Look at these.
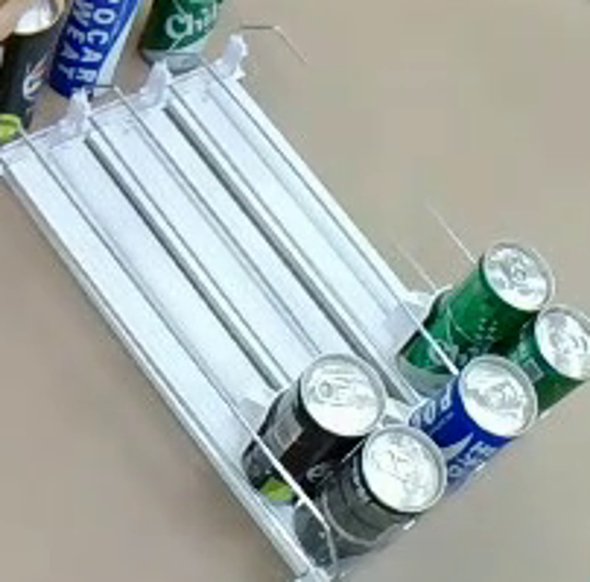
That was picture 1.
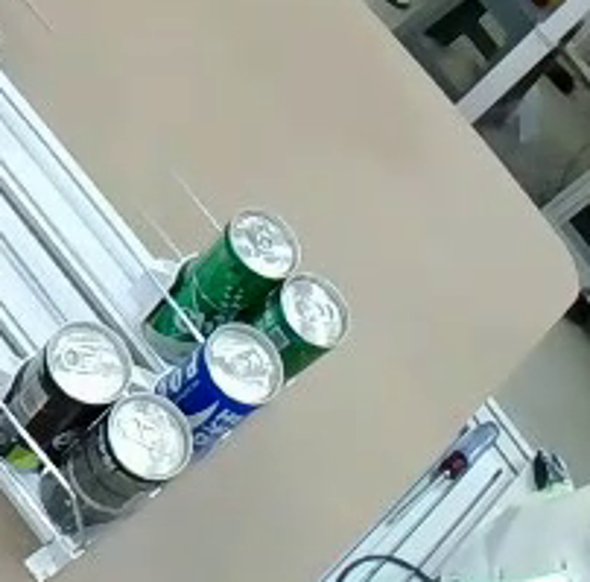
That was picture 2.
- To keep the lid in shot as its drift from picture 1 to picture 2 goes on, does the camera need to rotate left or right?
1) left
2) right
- 1) left
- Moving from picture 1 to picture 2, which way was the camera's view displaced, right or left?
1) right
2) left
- 1) right
